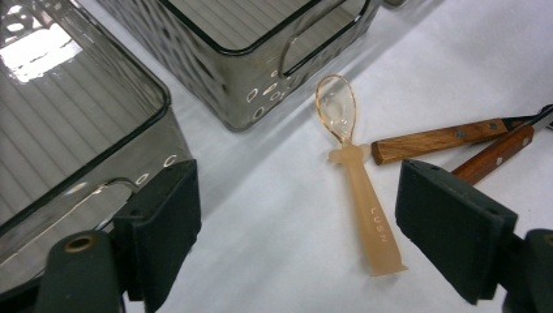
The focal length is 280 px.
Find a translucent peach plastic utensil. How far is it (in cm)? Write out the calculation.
Position in the image: (334, 99)
Opposite edges: (327, 77), (386, 275)
Apparent size = sqrt((386 - 327)**2 + (275 - 77)**2) = 207 px
Real size ~ 14.0 cm
Distance = focal length * real size / apparent size = 280 * 14.0 / 207 = 18.9 cm
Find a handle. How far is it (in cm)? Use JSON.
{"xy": [394, 149], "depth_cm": 18.5}
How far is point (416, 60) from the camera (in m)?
0.230
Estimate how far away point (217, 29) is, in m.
0.221
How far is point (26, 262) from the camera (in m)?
0.105
